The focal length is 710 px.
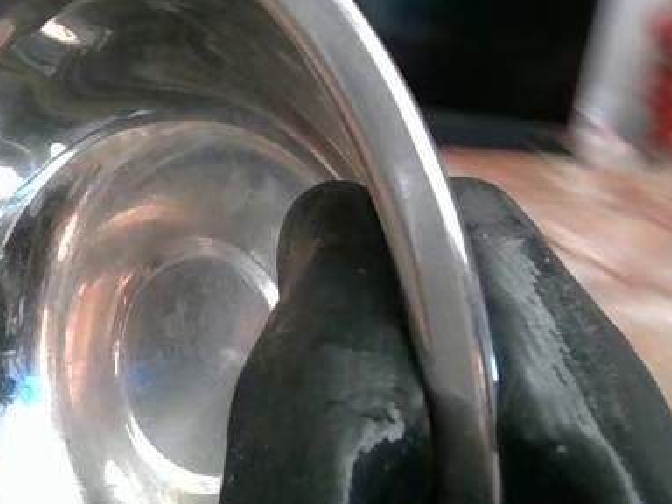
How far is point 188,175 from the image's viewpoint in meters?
0.130

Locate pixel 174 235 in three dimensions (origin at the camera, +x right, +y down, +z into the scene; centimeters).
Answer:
(-3.2, -0.4, 13.4)

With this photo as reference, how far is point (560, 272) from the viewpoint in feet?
0.224

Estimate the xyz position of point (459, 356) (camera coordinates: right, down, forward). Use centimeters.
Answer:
(1.0, 0.9, 6.0)

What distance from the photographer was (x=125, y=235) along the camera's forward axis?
0.454ft

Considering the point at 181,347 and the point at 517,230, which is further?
the point at 181,347

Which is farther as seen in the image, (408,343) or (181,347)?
(181,347)

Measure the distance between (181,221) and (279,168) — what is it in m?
0.026

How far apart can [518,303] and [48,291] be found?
11.2 cm

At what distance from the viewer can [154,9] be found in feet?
0.362

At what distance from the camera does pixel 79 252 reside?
0.142m

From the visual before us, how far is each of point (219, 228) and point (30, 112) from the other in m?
0.045

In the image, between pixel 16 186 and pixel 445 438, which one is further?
pixel 16 186

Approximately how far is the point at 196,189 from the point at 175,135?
0.43 inches

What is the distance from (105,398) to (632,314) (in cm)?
46.2

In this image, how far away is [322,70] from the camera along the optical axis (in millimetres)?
66

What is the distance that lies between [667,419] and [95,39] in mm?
107

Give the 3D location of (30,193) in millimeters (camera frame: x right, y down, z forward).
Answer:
(-63, -12, 140)

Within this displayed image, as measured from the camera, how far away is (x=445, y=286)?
0.198 ft

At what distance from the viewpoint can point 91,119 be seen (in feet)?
0.437

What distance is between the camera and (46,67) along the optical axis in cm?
12.7
